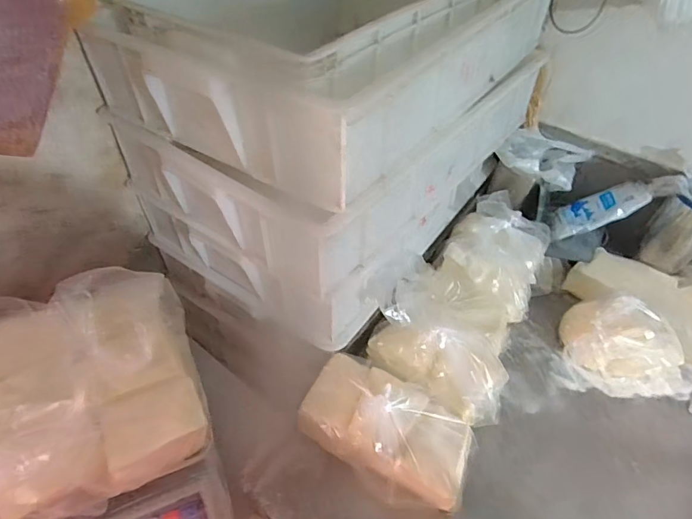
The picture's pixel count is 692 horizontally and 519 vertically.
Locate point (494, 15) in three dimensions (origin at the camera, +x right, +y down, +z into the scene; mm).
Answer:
(190, -314, 574)

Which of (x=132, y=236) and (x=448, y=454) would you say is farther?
(x=132, y=236)

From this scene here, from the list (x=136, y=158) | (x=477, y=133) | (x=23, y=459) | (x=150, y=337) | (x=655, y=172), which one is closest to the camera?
(x=23, y=459)

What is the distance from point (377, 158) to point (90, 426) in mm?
398

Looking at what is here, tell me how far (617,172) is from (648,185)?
63 mm

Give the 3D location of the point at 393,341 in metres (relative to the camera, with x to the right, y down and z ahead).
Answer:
(0.066, 0.115, 0.628)

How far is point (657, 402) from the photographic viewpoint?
71.9 centimetres

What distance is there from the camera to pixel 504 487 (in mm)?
602

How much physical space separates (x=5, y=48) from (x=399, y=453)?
22.93 inches

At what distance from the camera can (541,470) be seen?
62.4 centimetres

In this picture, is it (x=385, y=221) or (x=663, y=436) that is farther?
(x=663, y=436)

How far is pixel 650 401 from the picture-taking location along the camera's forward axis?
28.25 inches

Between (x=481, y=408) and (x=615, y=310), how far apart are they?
0.962ft

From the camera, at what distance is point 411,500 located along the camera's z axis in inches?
20.76

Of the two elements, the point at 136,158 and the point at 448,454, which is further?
the point at 136,158

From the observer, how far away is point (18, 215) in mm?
602

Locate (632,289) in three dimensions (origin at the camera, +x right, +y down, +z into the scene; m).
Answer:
(0.520, 0.055, 0.818)

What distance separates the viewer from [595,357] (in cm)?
71.8

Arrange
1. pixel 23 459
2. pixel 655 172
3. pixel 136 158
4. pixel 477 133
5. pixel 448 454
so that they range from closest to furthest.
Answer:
pixel 23 459
pixel 448 454
pixel 136 158
pixel 477 133
pixel 655 172

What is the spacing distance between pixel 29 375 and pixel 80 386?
6.9 cm

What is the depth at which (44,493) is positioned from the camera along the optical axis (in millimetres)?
393

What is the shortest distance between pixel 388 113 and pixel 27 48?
0.350 meters

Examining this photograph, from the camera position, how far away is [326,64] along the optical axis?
1.280 feet
